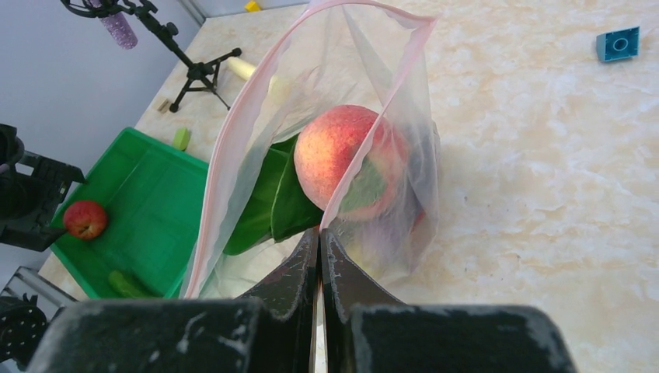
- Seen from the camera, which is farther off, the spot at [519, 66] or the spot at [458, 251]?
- The spot at [519, 66] is further away.
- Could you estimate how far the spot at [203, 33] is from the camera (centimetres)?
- Looks like 85.0 centimetres.
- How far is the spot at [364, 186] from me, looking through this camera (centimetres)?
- Around 17.8 centimetres.
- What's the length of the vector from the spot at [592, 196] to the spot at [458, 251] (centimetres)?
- 14.4 centimetres or so.
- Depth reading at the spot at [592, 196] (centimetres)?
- 33.9 centimetres or so.
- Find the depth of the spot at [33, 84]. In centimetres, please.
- Its depth is about 64.7 centimetres.
